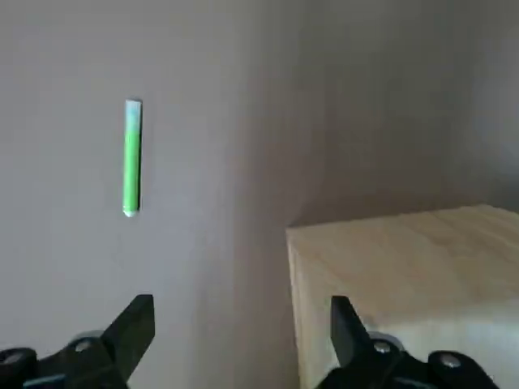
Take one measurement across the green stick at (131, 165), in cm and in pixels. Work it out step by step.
Physical span ≈ 13.5 cm
Opposite edges: (130, 216), (133, 100)
Span in the image = √((133 - 130)² + (216 - 100)²) = 116 px
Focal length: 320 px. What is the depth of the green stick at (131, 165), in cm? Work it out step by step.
Depth = focal length · physical span / span in the image = 320 · 13.5 / 116 = 37.2 cm
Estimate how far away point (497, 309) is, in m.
0.20
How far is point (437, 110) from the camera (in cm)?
36.8
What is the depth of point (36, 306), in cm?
39.6
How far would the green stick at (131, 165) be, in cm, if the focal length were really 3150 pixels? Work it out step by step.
Depth = focal length · physical span / span in the image = 3150 · 13.5 / 116 = 366.6 cm
